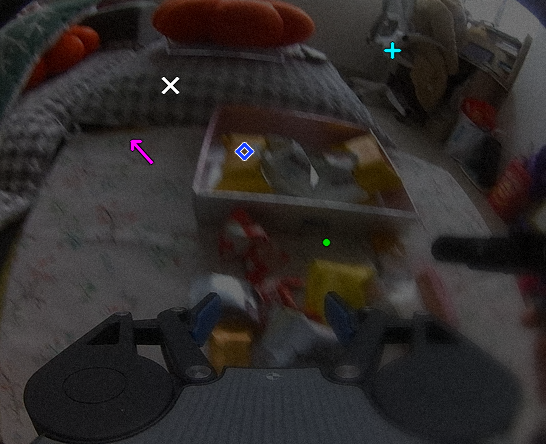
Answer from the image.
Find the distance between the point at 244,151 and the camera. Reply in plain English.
Maybe 27.5 centimetres.
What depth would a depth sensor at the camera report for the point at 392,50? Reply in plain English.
Close to 112.3 centimetres.
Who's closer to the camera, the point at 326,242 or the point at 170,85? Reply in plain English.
That's the point at 326,242.
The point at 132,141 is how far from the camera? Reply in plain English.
Looks like 31.5 centimetres.
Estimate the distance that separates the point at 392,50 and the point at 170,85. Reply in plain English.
Best guess: 149.8 centimetres.
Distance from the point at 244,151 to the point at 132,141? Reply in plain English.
Just about 18.6 centimetres.
